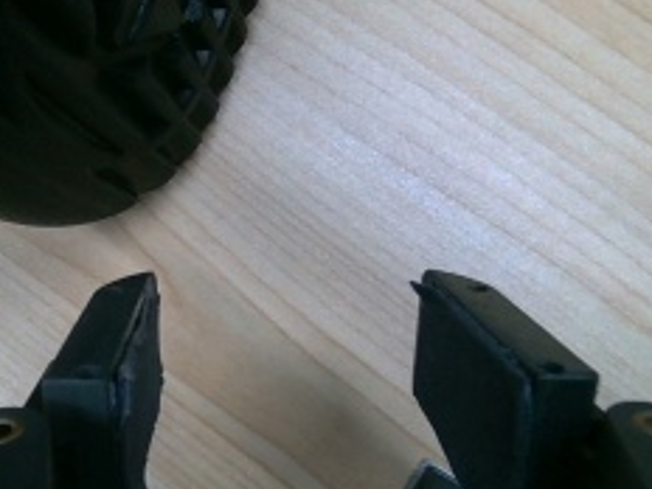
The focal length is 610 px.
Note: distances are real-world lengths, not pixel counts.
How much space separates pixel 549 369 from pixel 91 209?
3.13 inches

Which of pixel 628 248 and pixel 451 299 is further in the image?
pixel 628 248

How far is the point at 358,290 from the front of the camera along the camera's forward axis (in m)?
0.14

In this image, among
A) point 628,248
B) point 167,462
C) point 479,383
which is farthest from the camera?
point 628,248

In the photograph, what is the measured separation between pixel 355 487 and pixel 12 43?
0.336ft

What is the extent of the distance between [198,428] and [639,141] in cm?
11.8

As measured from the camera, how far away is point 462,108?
0.483ft

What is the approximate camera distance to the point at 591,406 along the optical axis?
0.237 feet

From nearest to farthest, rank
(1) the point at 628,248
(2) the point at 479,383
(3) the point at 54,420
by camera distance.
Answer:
1. (3) the point at 54,420
2. (2) the point at 479,383
3. (1) the point at 628,248

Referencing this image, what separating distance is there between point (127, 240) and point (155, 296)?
43 mm

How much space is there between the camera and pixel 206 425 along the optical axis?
12.4 cm

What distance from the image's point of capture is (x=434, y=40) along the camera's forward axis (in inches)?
5.91

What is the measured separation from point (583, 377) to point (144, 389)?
52 mm

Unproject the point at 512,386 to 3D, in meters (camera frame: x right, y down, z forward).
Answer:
(0.021, 0.016, 0.073)

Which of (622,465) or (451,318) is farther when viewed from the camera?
(451,318)

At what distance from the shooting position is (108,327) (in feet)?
0.24

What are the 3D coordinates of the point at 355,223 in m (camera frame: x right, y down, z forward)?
(0.006, -0.005, 0.138)

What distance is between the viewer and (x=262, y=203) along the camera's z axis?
0.14 m

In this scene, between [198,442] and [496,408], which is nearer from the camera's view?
[496,408]

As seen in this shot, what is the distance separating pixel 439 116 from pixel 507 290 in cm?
4.2

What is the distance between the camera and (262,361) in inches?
5.06

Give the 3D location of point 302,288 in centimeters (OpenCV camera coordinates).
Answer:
(-0.6, 1.0, 13.3)

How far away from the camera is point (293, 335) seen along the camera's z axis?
0.13m
